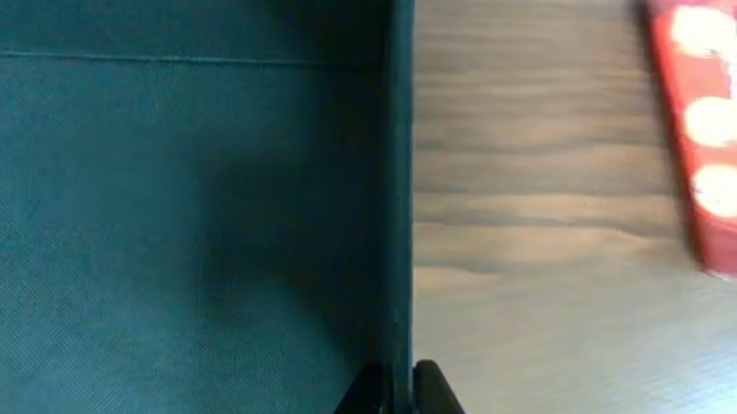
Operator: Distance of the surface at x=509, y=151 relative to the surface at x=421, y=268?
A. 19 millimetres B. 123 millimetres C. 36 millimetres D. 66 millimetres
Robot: D.
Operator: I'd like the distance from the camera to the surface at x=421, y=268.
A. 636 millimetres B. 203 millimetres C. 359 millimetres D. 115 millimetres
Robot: B.
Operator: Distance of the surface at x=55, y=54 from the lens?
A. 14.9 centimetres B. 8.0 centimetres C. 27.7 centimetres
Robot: A.
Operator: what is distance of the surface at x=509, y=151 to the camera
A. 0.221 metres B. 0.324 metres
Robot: A.
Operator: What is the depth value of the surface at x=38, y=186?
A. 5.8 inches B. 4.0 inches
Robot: A.
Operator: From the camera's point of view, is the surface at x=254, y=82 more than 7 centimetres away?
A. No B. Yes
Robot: B.
